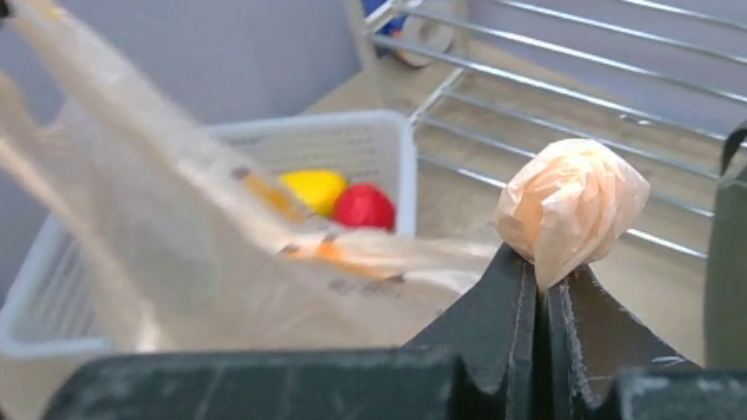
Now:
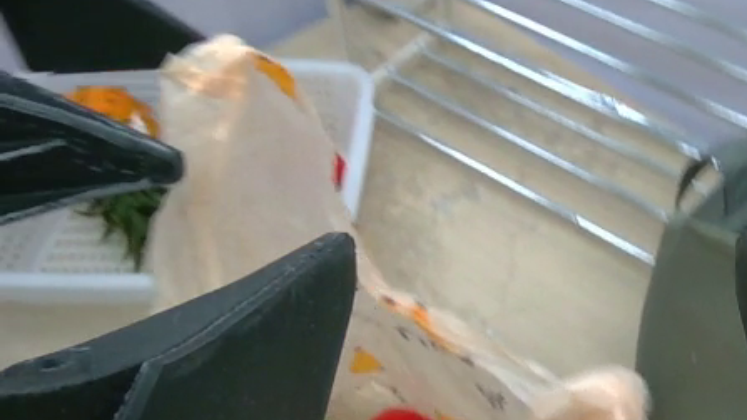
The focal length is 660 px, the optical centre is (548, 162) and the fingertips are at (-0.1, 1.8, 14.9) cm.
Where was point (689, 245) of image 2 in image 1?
[740, 206]
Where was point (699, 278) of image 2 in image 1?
out of view
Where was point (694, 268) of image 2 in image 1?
out of view
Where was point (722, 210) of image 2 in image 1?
out of view
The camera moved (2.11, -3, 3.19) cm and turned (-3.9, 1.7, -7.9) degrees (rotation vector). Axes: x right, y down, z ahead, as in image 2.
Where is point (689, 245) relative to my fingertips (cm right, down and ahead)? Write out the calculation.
Same point in image 1: (740, 206)
Lens distortion: small
With the camera's turn undone = (740, 206) rotated by (3.9, -1.7, 7.9) degrees = (714, 185)
Shift in y = 185 − 245 = -60 px
Pixels from centre = 185 − 162 = 23 px
Depth = (focal length × move down − pixels from centre × move ahead) / shift = (660 × (-3) − 23 × 3.19) / (-60) = (-1980 − 73.37) / (-60) = -2053.37 / (-60) = 34.2 cm
Right of the camera = (x − centre x) × depth / focal length = (689 − 548) × 34.2 / 660 = 7.3 cm
Down from the camera = (y − centre y) × depth / focal length = (245 − 162) × 34.2 / 660 = 4.3 cm
Offset = (right, down, depth) − fingertips = (7.3, 4.3, 34.2) − (-0.1, 1.8, 14.9) = (7.4, 2.5, 19.3) cm
If I closed now, would that point be between the fingertips? no
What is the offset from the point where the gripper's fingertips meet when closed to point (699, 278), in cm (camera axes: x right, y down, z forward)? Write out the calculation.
Same point in image 1: out of view, so can't triangulate
Depth by eye ≈ 36.8 cm
Right of the camera = (x − centre x) × depth / focal length = (699 − 548) × 36.8 / 660 = 8.4 cm
Down from the camera = (y − centre y) × depth / focal length = (278 − 162) × 36.8 / 660 = 6.5 cm
Offset = (right, down, depth) − fingertips = (8.4, 6.5, 36.8) − (-0.1, 1.8, 14.9) = (8.5, 4.7, 21.9) cm
If I closed now, would that point be between the fingertips? no
